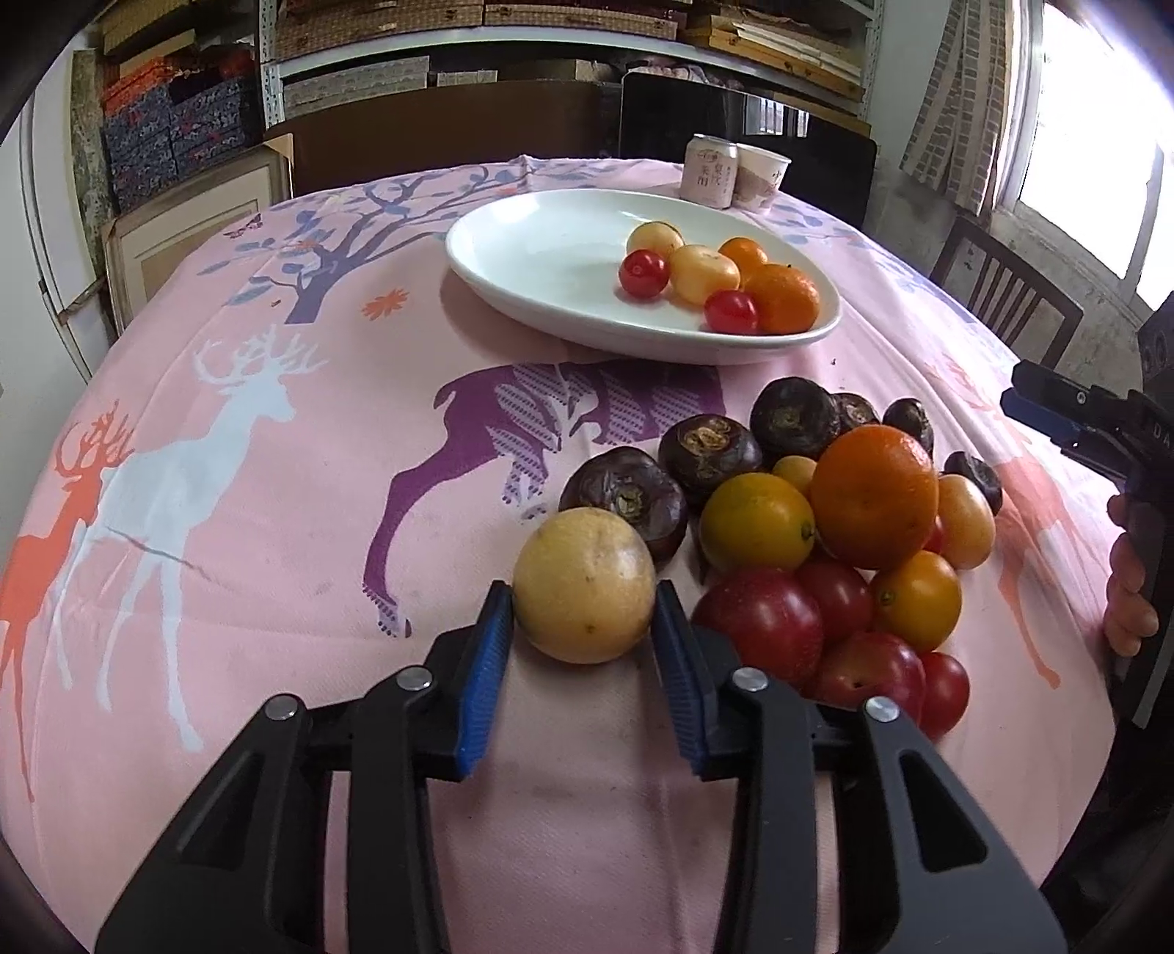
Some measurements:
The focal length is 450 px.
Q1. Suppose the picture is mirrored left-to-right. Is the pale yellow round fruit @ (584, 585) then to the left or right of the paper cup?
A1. Right.

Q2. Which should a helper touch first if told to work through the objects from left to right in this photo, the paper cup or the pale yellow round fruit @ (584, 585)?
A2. The pale yellow round fruit.

